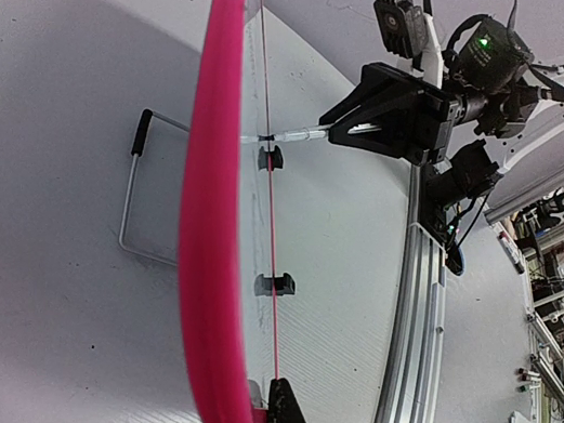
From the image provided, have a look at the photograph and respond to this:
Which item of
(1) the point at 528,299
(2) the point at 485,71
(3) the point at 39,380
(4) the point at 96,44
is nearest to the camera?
(3) the point at 39,380

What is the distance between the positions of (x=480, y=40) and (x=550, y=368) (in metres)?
0.883

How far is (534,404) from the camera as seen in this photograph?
2.064 ft

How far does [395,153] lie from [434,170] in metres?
0.428

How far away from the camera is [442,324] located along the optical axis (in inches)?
19.57

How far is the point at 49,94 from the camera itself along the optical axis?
30.0 centimetres

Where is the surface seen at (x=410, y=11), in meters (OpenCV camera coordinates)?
(0.099, -0.150, 0.239)

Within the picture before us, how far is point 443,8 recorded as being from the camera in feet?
1.985

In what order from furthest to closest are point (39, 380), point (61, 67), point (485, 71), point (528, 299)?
point (528, 299) > point (61, 67) > point (485, 71) > point (39, 380)

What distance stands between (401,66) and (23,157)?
13.60 inches

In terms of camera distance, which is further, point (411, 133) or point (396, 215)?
point (396, 215)

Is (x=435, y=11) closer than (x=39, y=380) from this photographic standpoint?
No

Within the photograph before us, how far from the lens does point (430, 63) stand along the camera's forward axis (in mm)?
281

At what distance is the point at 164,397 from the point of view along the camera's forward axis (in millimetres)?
250

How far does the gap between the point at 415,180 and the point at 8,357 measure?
67.6 centimetres

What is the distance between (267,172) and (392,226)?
233 millimetres

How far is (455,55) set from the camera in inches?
12.29

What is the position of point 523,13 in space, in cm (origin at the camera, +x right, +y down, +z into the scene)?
(48.6, -38.6, 55.1)

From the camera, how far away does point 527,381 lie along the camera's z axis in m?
0.638

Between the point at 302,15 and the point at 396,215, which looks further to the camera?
the point at 302,15

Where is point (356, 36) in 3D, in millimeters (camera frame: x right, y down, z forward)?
(158, -361, 695)

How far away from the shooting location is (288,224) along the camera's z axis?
1.373 feet

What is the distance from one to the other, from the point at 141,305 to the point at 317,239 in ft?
0.751
